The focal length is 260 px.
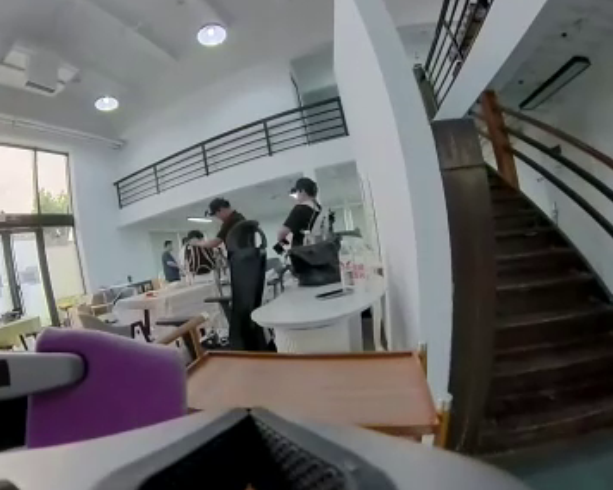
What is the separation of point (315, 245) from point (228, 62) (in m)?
5.273

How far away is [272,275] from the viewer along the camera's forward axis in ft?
13.280

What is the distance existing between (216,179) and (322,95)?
3.208 meters

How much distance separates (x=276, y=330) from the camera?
89.9 centimetres

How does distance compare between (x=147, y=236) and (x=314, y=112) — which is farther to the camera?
(x=147, y=236)

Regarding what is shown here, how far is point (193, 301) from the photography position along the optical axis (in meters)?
1.861

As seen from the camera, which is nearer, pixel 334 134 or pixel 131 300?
pixel 131 300

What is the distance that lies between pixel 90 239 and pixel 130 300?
4362 mm

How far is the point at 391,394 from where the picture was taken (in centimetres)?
44.1

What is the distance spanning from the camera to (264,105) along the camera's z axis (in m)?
4.759

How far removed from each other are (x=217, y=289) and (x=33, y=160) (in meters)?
5.488

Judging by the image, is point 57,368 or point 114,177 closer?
point 57,368

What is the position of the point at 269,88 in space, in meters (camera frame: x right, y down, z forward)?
(-0.611, -3.060, 4.727)

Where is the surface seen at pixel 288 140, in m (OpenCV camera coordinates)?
(-0.283, -1.901, 4.614)

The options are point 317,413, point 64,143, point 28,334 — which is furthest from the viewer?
point 64,143

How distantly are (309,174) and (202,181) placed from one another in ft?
7.019

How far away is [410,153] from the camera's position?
730mm

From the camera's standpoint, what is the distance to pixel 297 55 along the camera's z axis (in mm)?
4589

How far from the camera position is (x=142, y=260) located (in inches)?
230.79

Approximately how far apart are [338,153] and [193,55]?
12.757ft

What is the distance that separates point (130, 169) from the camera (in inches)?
214.61

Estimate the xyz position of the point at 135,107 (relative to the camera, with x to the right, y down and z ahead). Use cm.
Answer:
(-396.1, -354.1, 517.8)

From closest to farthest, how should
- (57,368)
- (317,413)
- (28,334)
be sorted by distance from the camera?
(57,368) → (317,413) → (28,334)
